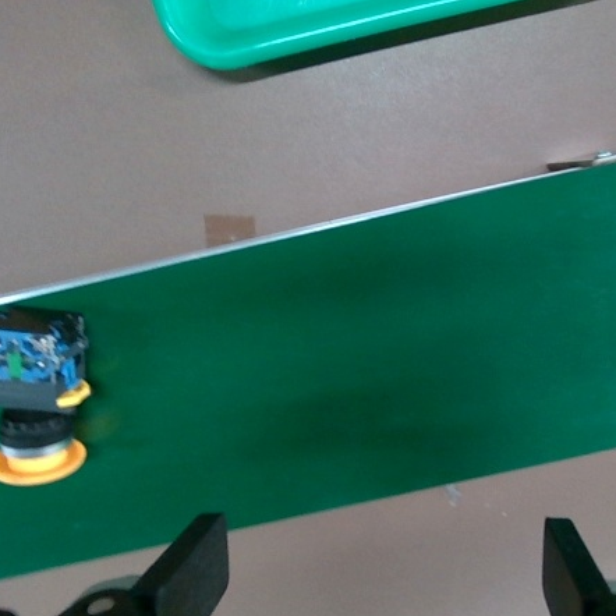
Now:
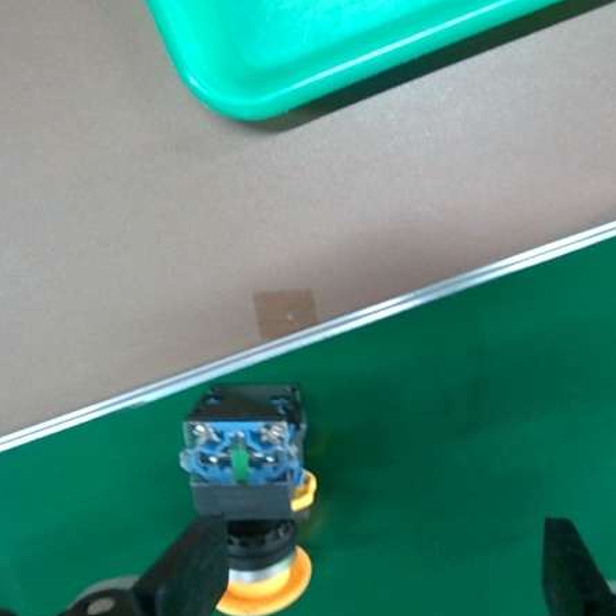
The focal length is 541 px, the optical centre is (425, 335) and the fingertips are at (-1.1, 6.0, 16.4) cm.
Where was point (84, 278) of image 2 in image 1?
[58, 182]
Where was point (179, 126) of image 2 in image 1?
[155, 65]
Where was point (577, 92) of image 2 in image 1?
[483, 85]
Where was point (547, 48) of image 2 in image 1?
[462, 46]
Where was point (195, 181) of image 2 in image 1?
[164, 114]
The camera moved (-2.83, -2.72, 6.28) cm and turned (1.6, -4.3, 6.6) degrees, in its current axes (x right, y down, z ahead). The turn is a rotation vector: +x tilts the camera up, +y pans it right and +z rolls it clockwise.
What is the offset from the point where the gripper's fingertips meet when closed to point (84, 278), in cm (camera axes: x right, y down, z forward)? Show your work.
In image 1: (58, 182)
Lens distortion: small
With the camera's turn undone = (58, 182) rotated by (-1.6, 4.3, -6.6) degrees = (103, 243)
Disparity in y = 243 - 278 = -35 px
Pixels from centre = 243 - 335 = -92 px
Depth = (focal length × move down - pixels from centre × move ahead) / disparity = (541 × (-2.72) - (-92) × 6.28) / (-35) = (-1471.52 - (-577.76)) / (-35) = -893.76 / (-35) = 25.5 cm
Right of the camera ≈ -16.3 cm
Down from the camera ≈ -2.7 cm
Offset = (right, down, depth) - fingertips = (-16.3, -2.7, 25.5) - (-1.1, 6.0, 16.4) = (-15.2, -8.7, 9.1) cm
Between the fingers? no
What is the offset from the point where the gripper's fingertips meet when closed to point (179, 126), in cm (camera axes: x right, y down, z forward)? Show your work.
In image 1: (155, 65)
Lens distortion: small
With the camera's turn undone = (155, 65) rotated by (-1.6, 4.3, -6.6) degrees = (180, 121)
Disparity in y = 121 - 126 = -5 px, too small to triangulate
Depth ≈ 23.9 cm
Right of the camera ≈ -11.0 cm
Down from the camera ≈ -9.4 cm
Offset = (right, down, depth) - fingertips = (-11.0, -9.4, 23.9) - (-1.1, 6.0, 16.4) = (-9.9, -15.4, 7.5) cm
Between the fingers? no
